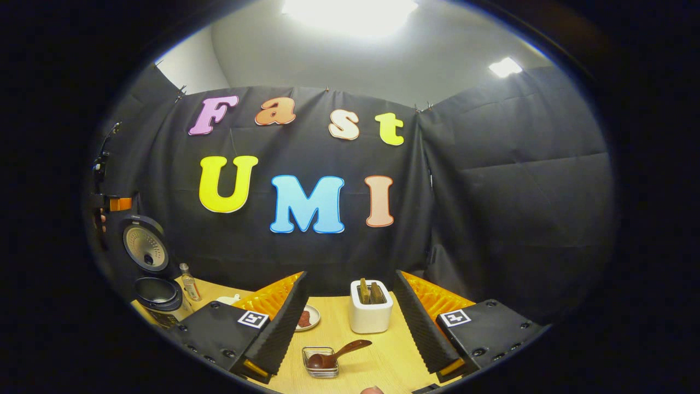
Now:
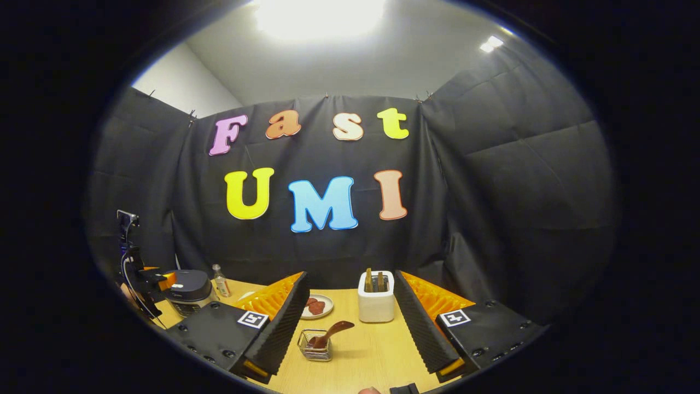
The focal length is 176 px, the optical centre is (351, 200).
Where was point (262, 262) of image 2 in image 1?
[234, 262]
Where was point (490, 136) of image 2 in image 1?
[488, 156]
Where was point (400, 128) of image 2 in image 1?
[395, 134]
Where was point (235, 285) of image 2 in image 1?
[205, 288]
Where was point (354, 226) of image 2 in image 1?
[340, 231]
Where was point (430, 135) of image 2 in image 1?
[423, 146]
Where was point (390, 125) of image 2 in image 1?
[387, 130]
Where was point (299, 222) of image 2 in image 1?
[280, 222]
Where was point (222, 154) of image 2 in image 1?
[202, 135]
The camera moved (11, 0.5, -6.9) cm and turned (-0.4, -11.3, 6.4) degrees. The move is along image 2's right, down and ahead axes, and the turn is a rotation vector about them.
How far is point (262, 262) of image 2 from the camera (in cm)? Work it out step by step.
In image 1: (234, 262)
Lens distortion: too large to triangulate
Estimated depth ≈ 86.2 cm
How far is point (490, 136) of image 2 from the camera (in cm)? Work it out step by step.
In image 1: (488, 156)
Lens distortion: too large to triangulate
Estimated depth ≈ 56.5 cm
